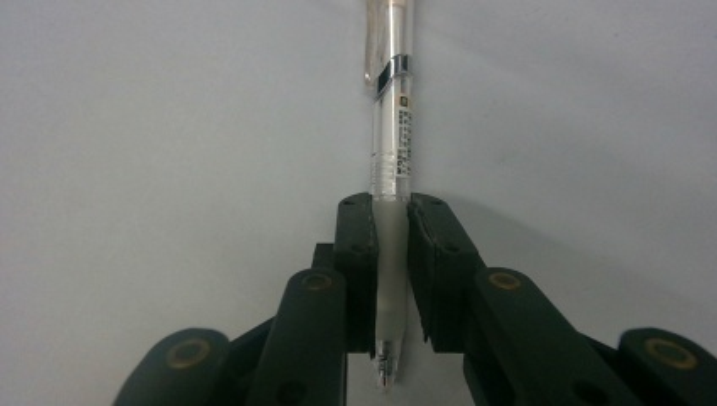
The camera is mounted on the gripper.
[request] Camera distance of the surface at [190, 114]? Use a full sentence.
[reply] Along the camera's viewing axis, the surface at [190, 114] is 12.8 cm out.
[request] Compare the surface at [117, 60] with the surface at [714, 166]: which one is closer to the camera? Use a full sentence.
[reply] Between the surface at [117, 60] and the surface at [714, 166], the lens is nearest to the surface at [714, 166].
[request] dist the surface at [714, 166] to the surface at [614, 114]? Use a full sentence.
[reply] The segment joining the surface at [714, 166] and the surface at [614, 114] has a length of 2.8 cm.
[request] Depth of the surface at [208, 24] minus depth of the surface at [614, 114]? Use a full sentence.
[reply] How much farther the surface at [208, 24] is than the surface at [614, 114] from the camera: 2.6 cm.
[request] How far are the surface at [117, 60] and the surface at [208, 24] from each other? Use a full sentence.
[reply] Taking depth into account, the surface at [117, 60] and the surface at [208, 24] are 3.9 cm apart.
